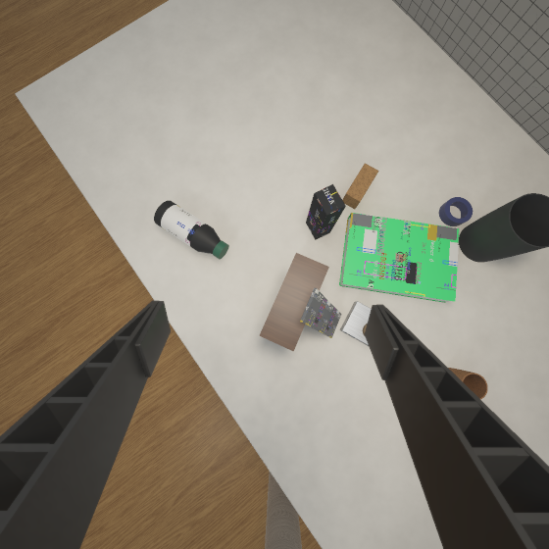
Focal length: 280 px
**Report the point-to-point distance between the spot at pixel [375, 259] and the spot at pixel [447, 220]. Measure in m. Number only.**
0.16

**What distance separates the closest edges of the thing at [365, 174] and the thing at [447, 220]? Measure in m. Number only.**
0.13

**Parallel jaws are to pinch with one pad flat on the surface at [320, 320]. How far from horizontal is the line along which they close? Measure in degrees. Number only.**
25

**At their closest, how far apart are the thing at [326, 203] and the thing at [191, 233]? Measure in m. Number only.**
0.14

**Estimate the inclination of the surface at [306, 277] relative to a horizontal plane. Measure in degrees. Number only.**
0

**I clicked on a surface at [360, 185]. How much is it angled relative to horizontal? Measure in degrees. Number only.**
0

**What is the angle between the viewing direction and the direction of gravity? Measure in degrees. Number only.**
9

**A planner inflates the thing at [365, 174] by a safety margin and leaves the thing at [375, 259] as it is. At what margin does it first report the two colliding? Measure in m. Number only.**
0.02

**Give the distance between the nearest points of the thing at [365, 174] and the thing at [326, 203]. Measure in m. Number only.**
0.05

